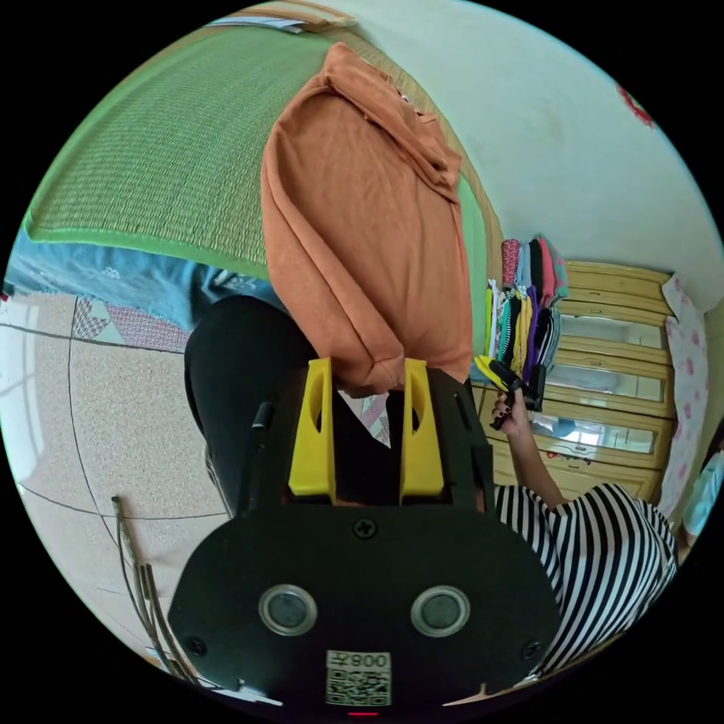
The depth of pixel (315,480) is 6.3 centimetres.
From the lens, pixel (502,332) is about 68.3 centimetres away.
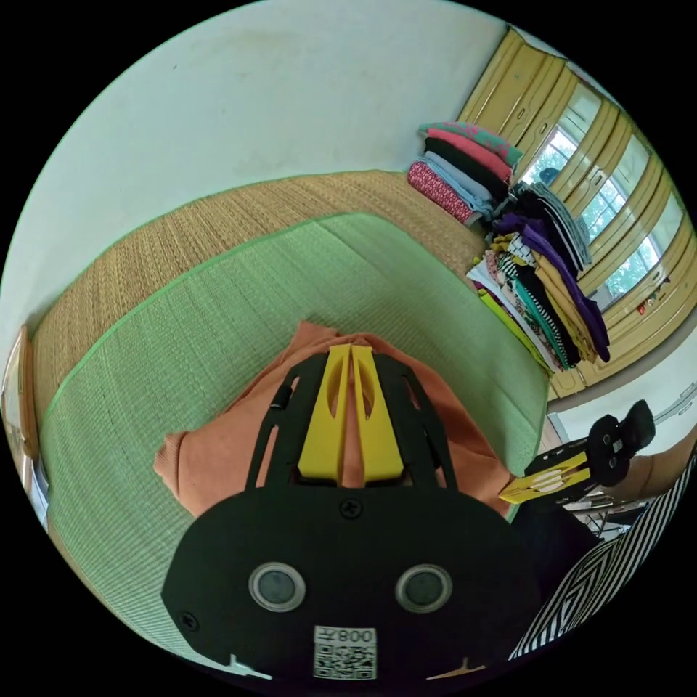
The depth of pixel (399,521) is 4.3 centimetres.
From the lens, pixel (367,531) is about 4.1 centimetres away.
